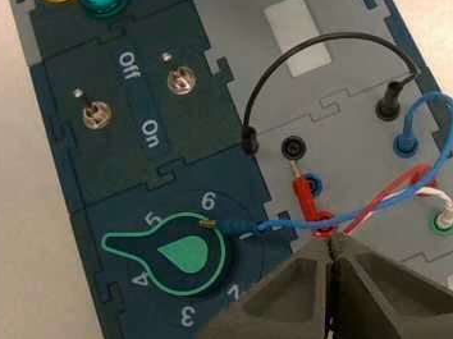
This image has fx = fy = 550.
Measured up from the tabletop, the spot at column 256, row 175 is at 3.4in.
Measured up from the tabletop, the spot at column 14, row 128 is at 0.0in.
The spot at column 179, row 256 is 4.2in above the tabletop.
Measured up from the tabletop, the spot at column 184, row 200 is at 3.4in.
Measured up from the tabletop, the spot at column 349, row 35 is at 3.4in.
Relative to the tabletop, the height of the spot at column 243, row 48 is 3.4in.
